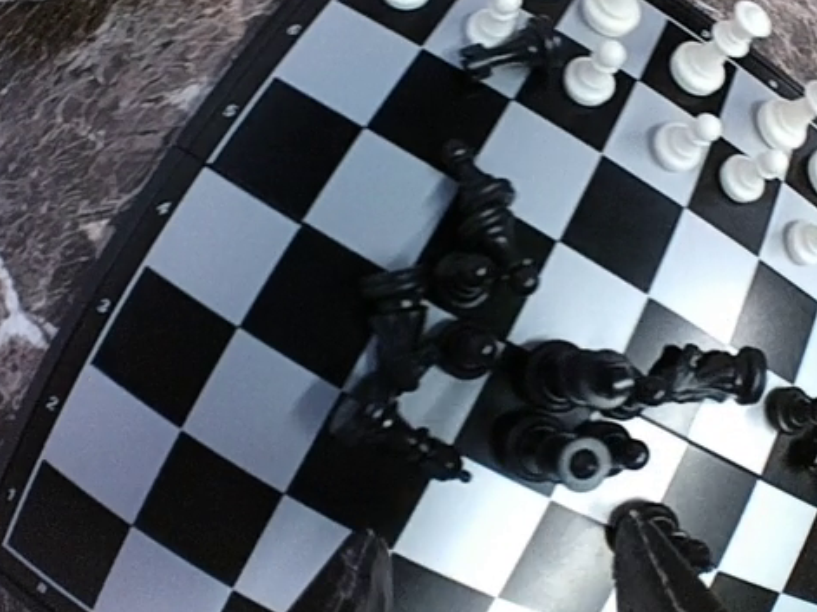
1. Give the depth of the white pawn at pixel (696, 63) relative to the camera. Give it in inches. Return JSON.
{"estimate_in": 7}
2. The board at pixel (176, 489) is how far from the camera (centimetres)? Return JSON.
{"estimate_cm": 13}
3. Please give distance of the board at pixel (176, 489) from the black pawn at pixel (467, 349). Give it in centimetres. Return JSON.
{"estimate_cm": 9}
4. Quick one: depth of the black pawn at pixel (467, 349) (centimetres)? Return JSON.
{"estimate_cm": 15}
